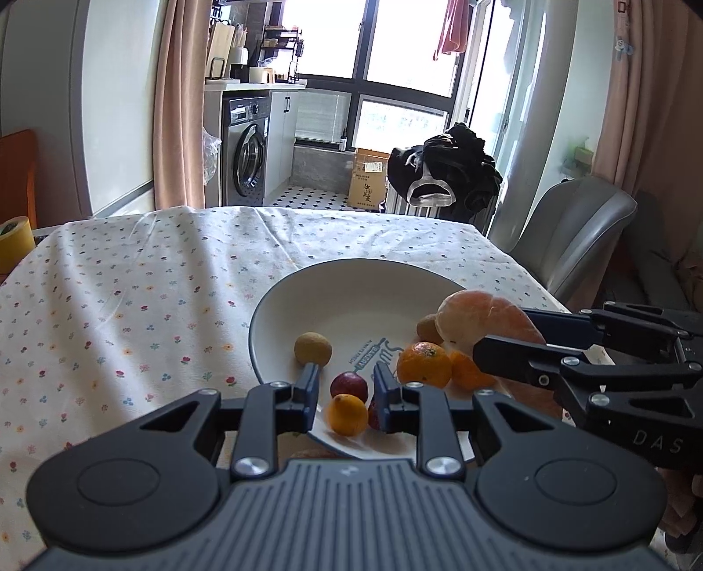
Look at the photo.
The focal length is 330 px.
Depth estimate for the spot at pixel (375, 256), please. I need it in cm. 40.3 cm.
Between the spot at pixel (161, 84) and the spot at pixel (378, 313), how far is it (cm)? 110.8 cm.
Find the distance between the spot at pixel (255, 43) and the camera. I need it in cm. 205.5 cm.
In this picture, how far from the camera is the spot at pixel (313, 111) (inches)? 99.7 in.
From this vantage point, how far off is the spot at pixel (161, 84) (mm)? 804 mm.
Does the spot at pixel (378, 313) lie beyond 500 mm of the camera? No.
